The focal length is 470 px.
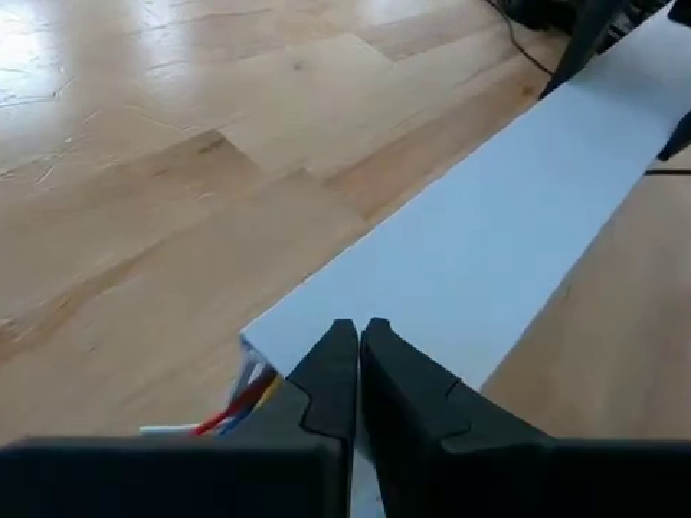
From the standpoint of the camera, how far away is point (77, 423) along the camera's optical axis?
13.1 centimetres

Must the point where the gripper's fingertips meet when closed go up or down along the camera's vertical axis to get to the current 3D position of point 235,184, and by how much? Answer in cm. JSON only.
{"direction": "up", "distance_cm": 5.5}

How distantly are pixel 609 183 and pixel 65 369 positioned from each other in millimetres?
198

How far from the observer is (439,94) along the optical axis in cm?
35.0

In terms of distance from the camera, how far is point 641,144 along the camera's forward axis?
198mm

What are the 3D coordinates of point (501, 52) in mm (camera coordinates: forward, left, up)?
(454, -147, 196)

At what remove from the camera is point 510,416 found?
6.6 cm

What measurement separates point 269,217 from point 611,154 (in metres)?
0.142

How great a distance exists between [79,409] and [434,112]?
282mm

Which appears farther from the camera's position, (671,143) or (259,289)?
(671,143)

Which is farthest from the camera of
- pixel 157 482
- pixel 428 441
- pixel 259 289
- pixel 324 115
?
pixel 324 115

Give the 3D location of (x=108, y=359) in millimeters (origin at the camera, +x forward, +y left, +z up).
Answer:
(146, 77, -33)

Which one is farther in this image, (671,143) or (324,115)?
(324,115)

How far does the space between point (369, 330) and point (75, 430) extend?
9.6 cm

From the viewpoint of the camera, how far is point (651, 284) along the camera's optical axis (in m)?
0.290

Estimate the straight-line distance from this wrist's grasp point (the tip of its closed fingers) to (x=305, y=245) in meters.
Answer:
0.104

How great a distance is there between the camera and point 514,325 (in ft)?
0.424

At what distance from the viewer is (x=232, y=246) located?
0.193 metres

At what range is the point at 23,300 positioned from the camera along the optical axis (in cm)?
14.7

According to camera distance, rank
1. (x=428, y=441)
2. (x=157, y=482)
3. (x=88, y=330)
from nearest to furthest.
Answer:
(x=157, y=482), (x=428, y=441), (x=88, y=330)

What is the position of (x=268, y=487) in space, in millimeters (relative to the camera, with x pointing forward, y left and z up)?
(35, 6, -17)

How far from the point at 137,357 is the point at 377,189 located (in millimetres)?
152

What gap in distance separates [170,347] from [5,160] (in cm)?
10.7

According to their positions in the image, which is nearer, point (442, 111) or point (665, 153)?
point (665, 153)

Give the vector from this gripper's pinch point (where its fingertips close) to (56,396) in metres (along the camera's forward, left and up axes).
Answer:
(0.023, 0.089, -0.022)

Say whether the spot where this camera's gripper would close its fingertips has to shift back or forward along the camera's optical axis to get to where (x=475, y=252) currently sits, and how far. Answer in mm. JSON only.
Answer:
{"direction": "forward", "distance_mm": 34}

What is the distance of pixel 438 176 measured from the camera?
28.1 cm
